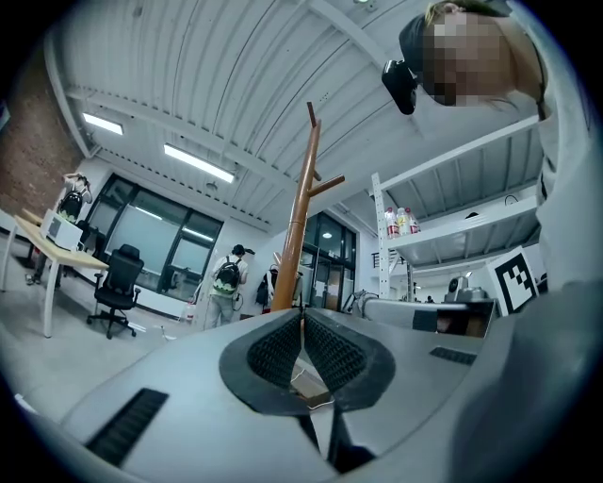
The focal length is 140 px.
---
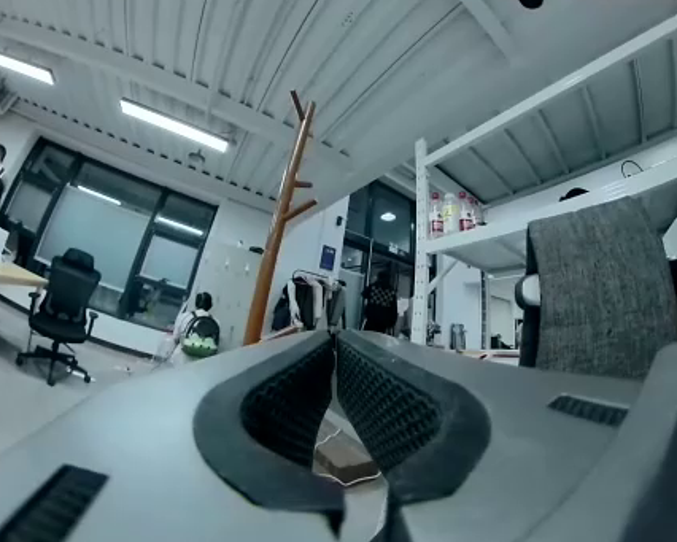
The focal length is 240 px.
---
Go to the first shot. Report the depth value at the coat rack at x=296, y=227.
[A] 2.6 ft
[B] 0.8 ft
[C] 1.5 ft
B
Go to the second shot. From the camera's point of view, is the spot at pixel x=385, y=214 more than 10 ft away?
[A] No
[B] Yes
B
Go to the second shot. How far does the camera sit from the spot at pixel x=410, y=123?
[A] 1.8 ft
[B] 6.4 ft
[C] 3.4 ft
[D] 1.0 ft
B
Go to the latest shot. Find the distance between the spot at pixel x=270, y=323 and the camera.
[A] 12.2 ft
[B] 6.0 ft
A
